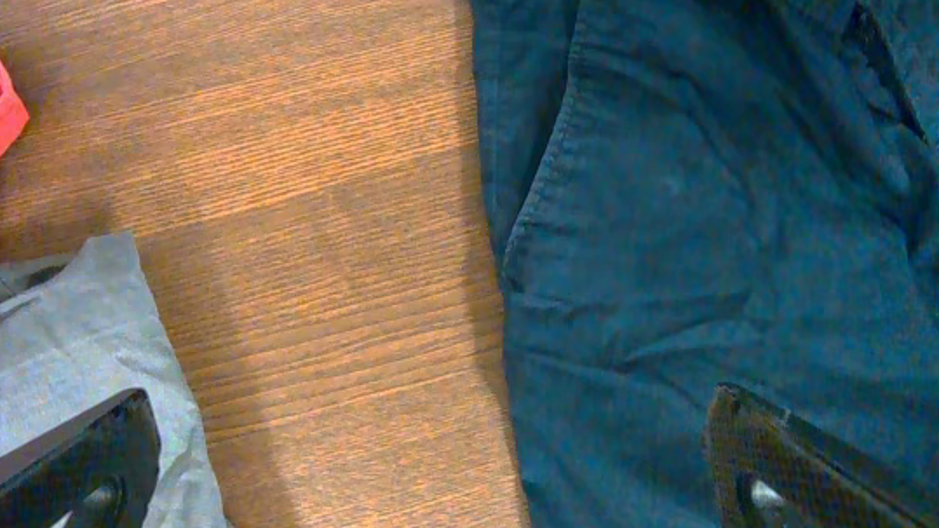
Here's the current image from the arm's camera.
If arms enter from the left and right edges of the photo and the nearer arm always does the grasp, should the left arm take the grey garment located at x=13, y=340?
yes
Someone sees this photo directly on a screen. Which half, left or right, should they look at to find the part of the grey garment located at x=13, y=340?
left
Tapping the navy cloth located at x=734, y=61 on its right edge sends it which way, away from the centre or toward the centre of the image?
toward the centre
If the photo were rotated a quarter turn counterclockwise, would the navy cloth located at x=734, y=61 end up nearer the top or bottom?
top
